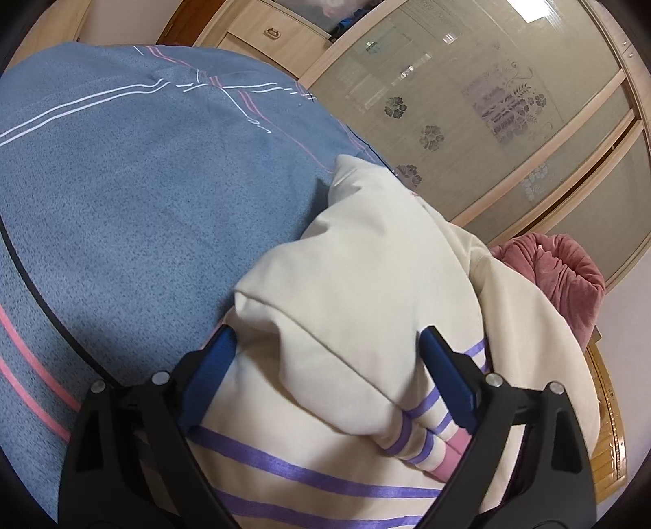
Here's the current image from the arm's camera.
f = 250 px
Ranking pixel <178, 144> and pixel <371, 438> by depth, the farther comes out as pixel <178, 144>.
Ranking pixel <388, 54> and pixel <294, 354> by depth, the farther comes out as pixel <388, 54>.
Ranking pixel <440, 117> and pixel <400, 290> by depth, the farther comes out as pixel <440, 117>.
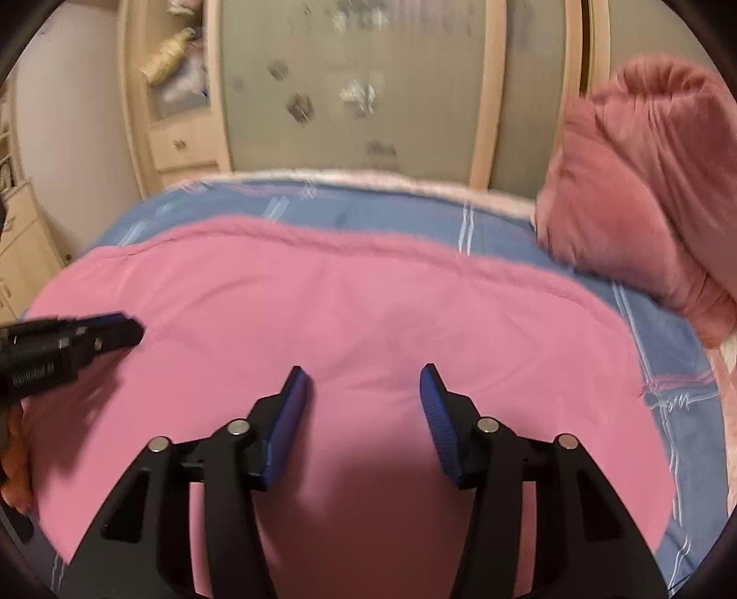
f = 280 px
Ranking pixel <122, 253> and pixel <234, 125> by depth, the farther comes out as pixel <234, 125>.
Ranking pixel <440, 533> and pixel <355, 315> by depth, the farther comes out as pixel <355, 315>.
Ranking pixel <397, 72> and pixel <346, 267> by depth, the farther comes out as pixel <397, 72>.
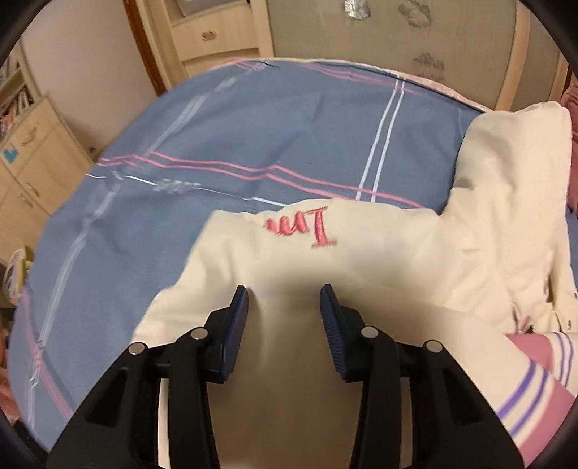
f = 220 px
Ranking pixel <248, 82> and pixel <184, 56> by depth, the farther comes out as pixel <184, 56>.
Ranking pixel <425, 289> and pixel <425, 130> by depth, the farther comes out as pixel <425, 130>.
